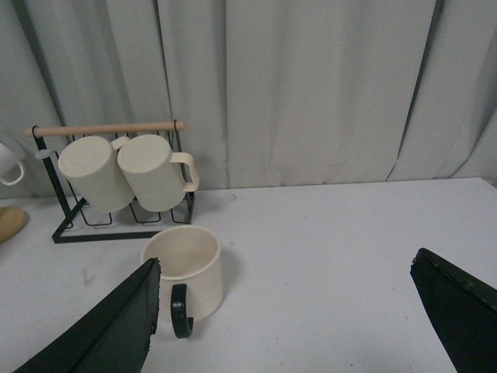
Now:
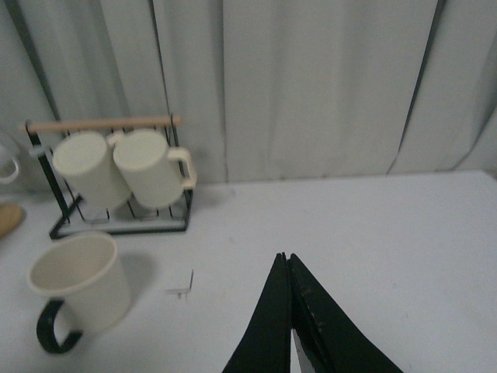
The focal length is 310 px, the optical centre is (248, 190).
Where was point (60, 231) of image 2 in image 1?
[63, 235]
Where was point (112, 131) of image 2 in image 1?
[116, 137]
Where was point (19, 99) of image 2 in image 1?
[26, 104]
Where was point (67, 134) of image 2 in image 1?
[73, 140]
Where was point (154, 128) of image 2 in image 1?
[158, 133]
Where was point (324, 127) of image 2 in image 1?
[324, 133]
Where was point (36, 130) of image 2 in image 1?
[42, 136]
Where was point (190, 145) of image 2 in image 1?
[193, 151]
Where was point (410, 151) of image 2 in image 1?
[409, 157]
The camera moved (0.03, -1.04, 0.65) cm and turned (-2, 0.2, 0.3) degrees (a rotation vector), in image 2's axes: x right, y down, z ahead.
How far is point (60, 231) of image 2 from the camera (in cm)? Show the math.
In image 1: (63, 235)
Lens distortion: small
Without the rotation = (63, 235) rotated by (2, -0.2, -0.3) degrees = (63, 225)
Disparity in y = 225 − 231 = -6 px, too small to triangulate
Estimated depth ≈ 51.7 cm
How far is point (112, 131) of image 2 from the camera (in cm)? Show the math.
In image 1: (116, 137)
Lens distortion: small
Without the rotation = (116, 137) rotated by (2, -0.2, -0.3) degrees = (114, 126)
Disparity in y = 126 − 131 = -5 px, too small to triangulate
Estimated depth ≈ 49.1 cm
